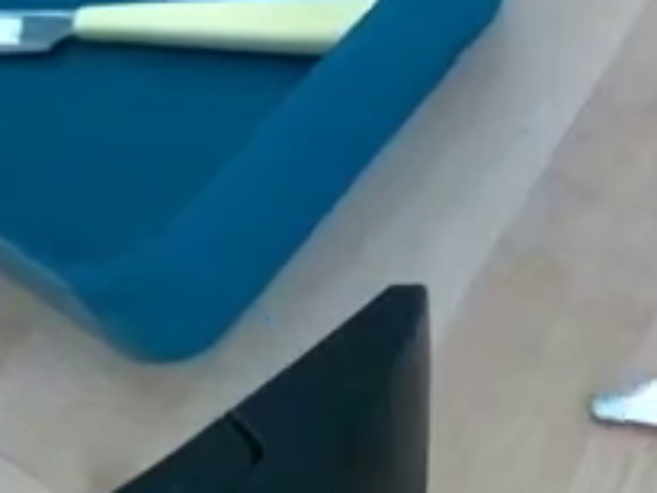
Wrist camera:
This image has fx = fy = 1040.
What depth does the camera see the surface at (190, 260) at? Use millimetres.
The surface at (190, 260) sits about 248 mm away.

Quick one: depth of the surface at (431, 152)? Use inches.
Somewhere near 11.9 in.

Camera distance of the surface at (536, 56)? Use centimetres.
Its depth is about 31.6 cm.

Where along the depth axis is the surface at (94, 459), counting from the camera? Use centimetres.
Estimated at 26.7 cm.

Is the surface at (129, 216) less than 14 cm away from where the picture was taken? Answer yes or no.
No

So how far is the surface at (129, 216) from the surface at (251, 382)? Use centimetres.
6.5 cm or so.

